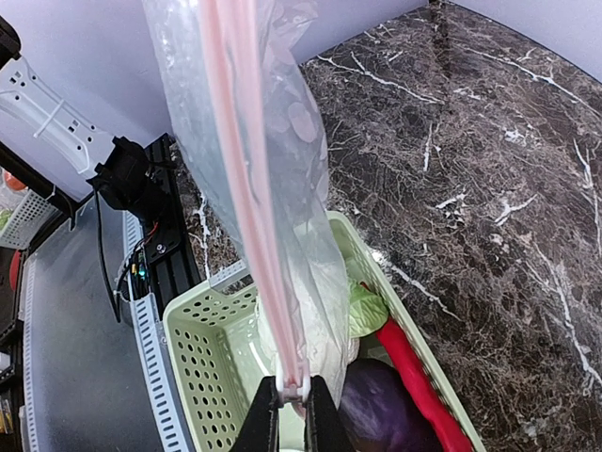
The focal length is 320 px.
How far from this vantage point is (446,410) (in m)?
0.19

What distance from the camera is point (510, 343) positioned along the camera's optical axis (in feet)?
0.81

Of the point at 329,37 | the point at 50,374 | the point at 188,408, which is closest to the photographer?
the point at 188,408

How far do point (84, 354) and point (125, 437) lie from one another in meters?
0.17

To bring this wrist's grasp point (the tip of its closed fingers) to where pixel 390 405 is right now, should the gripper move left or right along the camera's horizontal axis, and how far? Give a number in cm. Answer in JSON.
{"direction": "right", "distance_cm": 7.2}

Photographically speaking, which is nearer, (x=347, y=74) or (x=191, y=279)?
(x=191, y=279)

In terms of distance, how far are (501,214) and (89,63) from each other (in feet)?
2.24

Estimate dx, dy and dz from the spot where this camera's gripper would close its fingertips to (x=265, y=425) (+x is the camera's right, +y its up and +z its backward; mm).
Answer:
(-7, 5, 27)

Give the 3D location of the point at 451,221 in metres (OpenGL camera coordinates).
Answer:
(0.177, 0.006, -0.331)

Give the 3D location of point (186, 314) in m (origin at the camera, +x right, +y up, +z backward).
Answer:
(-0.110, -0.091, -0.317)

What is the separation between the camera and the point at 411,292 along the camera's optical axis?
1.024ft

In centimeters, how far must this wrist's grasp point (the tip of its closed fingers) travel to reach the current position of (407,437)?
16.2

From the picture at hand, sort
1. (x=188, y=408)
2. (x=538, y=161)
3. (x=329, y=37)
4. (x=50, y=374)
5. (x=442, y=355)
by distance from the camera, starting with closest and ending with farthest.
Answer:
1. (x=188, y=408)
2. (x=442, y=355)
3. (x=538, y=161)
4. (x=50, y=374)
5. (x=329, y=37)

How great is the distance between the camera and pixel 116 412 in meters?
0.35

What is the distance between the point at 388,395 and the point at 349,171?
28.4 cm

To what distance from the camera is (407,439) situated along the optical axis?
0.19 meters

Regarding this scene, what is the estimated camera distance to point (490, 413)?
224mm

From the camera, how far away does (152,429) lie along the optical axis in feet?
1.07

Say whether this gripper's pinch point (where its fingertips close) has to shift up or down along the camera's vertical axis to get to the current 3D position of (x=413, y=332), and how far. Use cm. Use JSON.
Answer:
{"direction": "down", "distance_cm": 2.6}

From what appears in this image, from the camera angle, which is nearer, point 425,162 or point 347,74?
point 425,162

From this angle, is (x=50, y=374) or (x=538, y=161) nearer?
(x=538, y=161)

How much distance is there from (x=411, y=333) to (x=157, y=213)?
1.353 feet

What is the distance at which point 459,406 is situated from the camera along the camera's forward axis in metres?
0.18

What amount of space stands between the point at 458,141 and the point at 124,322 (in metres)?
0.54

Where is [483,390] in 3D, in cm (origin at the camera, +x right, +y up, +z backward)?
(17.9, -15.2, -23.8)

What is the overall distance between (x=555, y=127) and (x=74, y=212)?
92.8 cm

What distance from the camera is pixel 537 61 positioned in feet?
1.27
